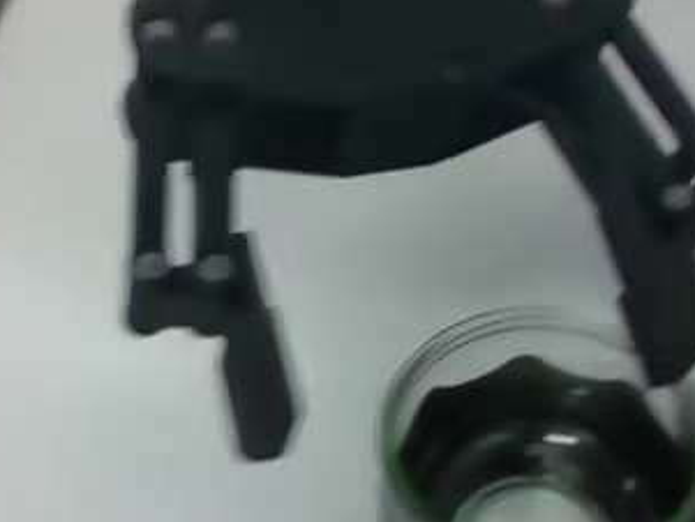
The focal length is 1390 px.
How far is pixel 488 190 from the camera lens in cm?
43.7

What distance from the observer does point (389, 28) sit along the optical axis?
24.2 centimetres

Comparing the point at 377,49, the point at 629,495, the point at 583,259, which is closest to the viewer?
the point at 377,49

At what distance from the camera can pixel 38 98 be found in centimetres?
47.8

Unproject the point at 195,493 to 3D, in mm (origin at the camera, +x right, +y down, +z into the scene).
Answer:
(-40, 61, 362)

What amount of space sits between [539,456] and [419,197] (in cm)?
11.1

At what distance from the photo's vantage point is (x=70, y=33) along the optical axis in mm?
503

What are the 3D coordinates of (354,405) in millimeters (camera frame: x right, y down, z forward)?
(2, 39, 380)

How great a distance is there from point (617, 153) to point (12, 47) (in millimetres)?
302

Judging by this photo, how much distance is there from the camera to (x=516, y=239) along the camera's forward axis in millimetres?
422

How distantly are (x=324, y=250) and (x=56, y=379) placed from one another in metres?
0.09

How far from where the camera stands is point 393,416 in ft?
1.07

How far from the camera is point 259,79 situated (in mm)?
240

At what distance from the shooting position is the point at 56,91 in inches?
18.91

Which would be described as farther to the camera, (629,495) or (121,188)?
(121,188)

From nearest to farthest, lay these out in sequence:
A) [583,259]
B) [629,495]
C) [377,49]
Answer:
[377,49] → [629,495] → [583,259]

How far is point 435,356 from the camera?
13.26 inches

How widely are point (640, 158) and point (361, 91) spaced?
52 millimetres

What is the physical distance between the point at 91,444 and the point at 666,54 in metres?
0.23

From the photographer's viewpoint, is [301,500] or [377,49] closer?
[377,49]

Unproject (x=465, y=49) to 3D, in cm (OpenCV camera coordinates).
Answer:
(2.0, -3.6, 24.1)

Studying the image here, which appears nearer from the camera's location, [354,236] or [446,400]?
[446,400]
